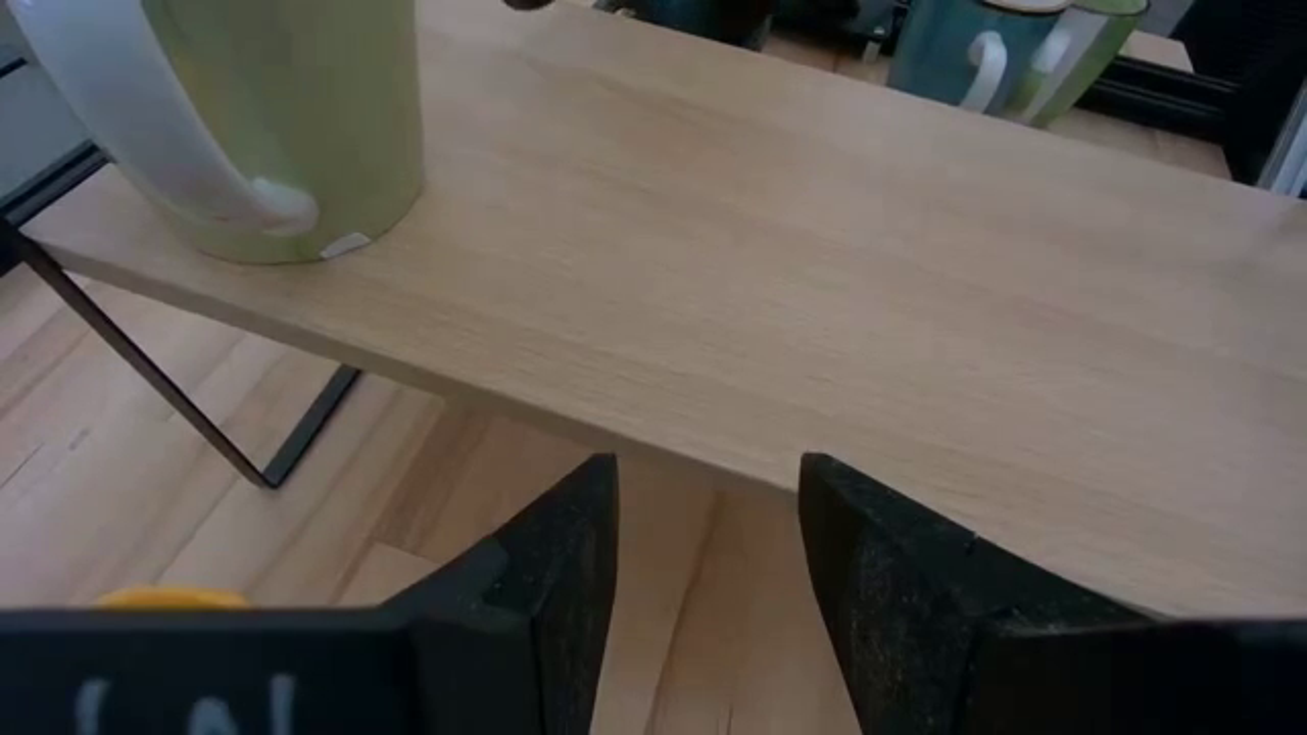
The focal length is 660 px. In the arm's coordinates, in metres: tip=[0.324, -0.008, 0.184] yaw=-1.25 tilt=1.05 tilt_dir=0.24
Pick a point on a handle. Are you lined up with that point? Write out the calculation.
Handle: pixel (92, 39)
Spot straight below the gripper: (674, 601)
Gap right in the picture ≈ -0.099 m
Gap up in the picture ≈ 0.042 m
Picture right, in the arm's axes = (cos(yaw), sin(yaw)) = (cos(-1.25), sin(-1.25)) = (0.315, -0.949)
Picture up, in the arm's axes = (-sin(yaw), cos(yaw)) = (0.949, 0.315)
Move = gap right · picture right + gap up · picture up = -0.099 · (0.315, -0.949) + 0.042 · (0.949, 0.315) = (0.009, 0.107) m
New position = tip + move = (0.324, -0.008) + (0.009, 0.107) = (0.333, 0.099) m
Distance to move = √(0.009² + 0.107²) = 0.107 m
Lined up (within 0.02 m)? 0.107 ≥ 0.02, so no
